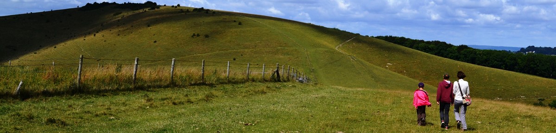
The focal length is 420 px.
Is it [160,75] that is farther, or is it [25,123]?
[160,75]

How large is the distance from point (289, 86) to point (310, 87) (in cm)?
316

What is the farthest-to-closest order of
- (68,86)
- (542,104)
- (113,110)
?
(542,104) > (68,86) > (113,110)

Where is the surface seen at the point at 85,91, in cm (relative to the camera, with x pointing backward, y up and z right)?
(-1886, -112, -859)

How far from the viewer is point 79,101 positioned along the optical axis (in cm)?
1698

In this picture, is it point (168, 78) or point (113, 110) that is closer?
point (113, 110)

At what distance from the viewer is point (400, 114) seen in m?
18.1

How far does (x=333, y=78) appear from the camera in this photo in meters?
67.2

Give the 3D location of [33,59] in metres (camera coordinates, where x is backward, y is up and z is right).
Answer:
(-78.25, 1.37, -45.23)

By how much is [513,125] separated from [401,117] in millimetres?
4341

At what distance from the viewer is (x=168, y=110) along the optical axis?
1616 centimetres

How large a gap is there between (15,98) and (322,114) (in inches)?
461

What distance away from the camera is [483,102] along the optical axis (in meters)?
28.7

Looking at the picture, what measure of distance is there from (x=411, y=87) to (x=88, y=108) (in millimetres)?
61004

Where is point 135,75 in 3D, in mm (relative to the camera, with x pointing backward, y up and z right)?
(-21656, -475, -7321)

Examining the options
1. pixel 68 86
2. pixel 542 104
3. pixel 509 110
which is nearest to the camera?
pixel 68 86

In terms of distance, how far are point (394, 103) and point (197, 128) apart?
1438 cm

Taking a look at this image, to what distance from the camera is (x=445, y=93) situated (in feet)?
45.0

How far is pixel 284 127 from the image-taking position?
510 inches

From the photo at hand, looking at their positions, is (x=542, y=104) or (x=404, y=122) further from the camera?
(x=542, y=104)

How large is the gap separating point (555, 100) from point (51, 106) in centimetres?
7856

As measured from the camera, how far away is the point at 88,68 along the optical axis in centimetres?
2122

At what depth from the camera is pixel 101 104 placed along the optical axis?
16.0 m
